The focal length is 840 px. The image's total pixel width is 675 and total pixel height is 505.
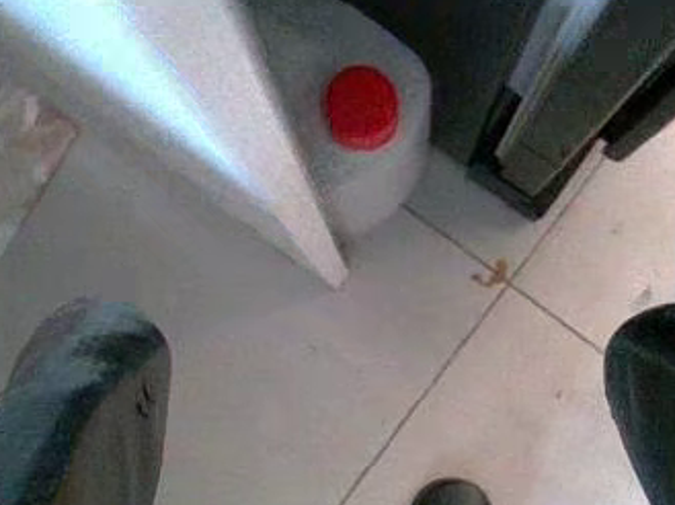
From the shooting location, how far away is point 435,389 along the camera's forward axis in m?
0.661

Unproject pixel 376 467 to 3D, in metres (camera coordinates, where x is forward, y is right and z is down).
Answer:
(0.657, 0.031, 0.172)

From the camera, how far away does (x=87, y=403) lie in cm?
7.2

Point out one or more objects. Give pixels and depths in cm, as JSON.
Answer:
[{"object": "red-capped white jug", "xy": [343, 118], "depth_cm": 45.1}]

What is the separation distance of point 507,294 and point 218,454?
0.871ft

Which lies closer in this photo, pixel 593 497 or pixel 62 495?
pixel 62 495

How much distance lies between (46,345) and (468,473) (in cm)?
60.8

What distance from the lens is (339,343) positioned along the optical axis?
2.198 ft

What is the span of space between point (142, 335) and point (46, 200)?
67.4 centimetres

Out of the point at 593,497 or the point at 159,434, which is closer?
the point at 159,434

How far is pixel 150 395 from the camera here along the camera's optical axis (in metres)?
0.092

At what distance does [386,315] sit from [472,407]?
100mm

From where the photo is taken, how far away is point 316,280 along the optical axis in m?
0.677

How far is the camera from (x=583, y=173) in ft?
2.215

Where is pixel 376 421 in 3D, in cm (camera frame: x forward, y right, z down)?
(66.1, 3.1, 13.6)

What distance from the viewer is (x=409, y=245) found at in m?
0.676

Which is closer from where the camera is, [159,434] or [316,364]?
[159,434]

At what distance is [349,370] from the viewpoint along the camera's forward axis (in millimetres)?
667
